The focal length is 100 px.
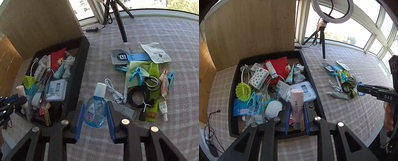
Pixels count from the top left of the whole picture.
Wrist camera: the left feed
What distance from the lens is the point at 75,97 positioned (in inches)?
11.00

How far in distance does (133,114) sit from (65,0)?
17.16 inches

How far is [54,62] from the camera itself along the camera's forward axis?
343mm

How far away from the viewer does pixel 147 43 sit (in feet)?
0.984

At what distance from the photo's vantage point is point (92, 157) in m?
0.203

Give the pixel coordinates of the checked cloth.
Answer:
(182, 115)

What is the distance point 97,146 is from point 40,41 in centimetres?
54.3

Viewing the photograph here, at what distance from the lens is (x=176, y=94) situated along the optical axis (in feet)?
0.665

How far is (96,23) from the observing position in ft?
1.466

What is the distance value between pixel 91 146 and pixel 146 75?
23.3 cm

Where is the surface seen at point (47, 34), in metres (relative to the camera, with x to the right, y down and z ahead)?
(-0.253, -0.226, 0.394)

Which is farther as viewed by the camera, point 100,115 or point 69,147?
point 69,147

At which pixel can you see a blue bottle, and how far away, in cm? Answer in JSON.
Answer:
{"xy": [95, 110], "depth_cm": 10.7}

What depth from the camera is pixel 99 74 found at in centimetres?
30.9

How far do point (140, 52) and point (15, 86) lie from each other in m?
0.728

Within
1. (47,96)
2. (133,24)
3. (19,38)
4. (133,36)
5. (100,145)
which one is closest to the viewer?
(100,145)

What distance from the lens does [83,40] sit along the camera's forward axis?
337 mm

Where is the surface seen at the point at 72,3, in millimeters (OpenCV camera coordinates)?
(-136, -396, 376)

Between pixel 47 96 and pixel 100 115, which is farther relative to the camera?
pixel 47 96
